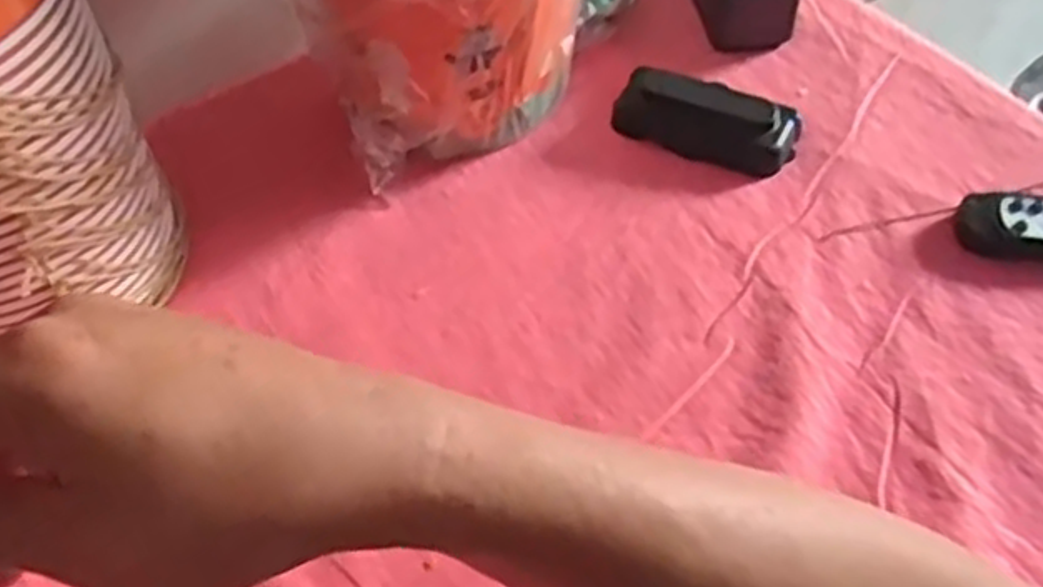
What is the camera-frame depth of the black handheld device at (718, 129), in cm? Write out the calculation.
Opposite edges: (613, 103), (795, 154)
Physical span parallel to the image plane ≈ 11.3 cm
Apparent span = sqrt((795 - 613)^2 + (154 - 103)^2) = 189 px
Focal length ≈ 1010 px
Depth = focal length * physical span / apparent span = 1010 * 11.3 / 189 = 60.4 cm
